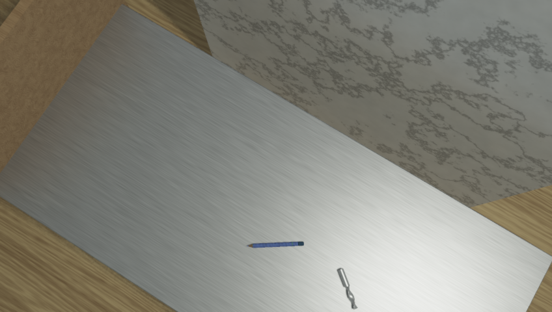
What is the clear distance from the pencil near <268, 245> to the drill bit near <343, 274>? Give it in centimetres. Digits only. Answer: 8.7
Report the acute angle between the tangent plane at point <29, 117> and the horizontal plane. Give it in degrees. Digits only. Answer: 90
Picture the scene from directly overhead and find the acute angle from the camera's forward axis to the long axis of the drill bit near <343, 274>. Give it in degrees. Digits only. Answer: 18
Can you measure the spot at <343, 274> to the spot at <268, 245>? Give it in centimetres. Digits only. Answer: 16.7
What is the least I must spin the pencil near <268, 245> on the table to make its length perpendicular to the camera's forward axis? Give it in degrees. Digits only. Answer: 2
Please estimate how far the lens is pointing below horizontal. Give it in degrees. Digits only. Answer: 79
